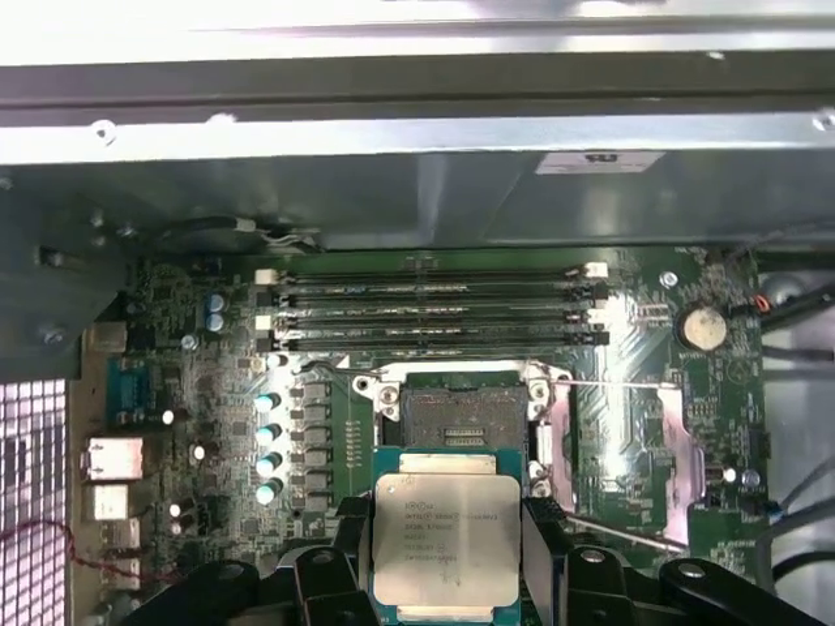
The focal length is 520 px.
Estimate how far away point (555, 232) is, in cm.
22.4
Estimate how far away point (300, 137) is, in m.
0.098
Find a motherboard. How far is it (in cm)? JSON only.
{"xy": [265, 377], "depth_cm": 24.5}
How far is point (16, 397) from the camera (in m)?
0.182
